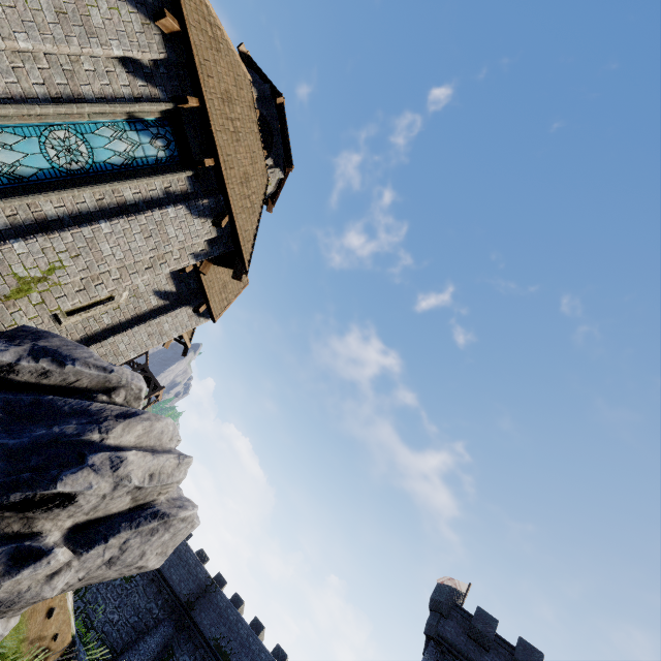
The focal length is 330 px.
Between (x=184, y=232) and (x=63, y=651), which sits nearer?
(x=184, y=232)

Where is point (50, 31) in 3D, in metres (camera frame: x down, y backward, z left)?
(-5.18, -5.73, 4.86)

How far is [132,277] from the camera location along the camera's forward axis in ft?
25.8

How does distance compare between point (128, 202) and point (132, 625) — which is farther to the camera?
point (132, 625)

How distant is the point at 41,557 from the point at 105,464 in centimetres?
157

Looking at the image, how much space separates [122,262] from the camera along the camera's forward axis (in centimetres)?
745

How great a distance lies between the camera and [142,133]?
7457mm

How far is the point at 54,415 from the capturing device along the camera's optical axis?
20.6ft

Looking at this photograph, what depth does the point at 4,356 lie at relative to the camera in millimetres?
6074

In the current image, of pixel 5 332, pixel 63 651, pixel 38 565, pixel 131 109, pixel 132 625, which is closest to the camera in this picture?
pixel 38 565

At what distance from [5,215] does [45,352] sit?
8.57 feet

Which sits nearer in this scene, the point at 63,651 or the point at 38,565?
the point at 38,565

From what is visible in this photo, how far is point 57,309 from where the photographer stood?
273 inches

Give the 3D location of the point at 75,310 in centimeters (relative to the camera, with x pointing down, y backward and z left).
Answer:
(-59, -965, 743)

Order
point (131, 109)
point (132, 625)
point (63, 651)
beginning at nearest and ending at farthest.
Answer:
point (131, 109)
point (63, 651)
point (132, 625)

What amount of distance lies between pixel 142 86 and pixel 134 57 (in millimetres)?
480

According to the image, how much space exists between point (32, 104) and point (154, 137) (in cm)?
221

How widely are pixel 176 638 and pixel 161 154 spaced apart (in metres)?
34.7

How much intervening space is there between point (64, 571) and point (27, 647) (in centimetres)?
636

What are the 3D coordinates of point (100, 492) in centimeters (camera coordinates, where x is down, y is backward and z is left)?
(288, -589, 409)

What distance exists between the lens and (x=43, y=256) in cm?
641

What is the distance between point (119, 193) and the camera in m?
7.26

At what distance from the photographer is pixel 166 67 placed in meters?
7.35
